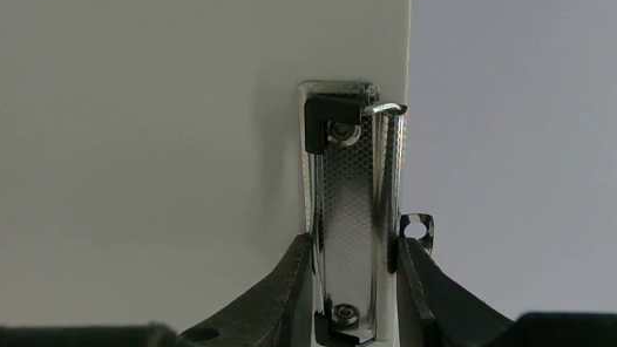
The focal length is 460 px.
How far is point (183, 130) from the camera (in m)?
0.143
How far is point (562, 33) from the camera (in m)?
0.377
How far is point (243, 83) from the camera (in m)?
0.137
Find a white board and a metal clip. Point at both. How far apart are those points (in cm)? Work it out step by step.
White board: pixel (157, 21), depth ≈ 13.0 cm
Metal clip: pixel (352, 133), depth ≈ 12.9 cm
Offset across the image ≈ 6.4 cm
Depth offset = 13.0 - 12.9 = 0.1 cm
Distance = sqrt(offset across the image^2 + depth offset^2) = sqrt(6.4^2 + 0.1^2) = 6.4 cm
